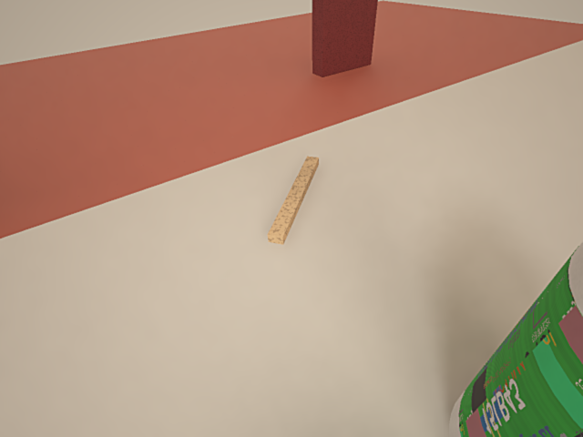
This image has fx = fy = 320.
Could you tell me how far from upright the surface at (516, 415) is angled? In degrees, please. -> 0
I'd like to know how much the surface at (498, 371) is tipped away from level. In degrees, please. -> 90
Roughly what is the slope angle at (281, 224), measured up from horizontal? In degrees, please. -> 1
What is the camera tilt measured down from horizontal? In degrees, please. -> 41
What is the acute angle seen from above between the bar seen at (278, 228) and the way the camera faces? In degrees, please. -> 19
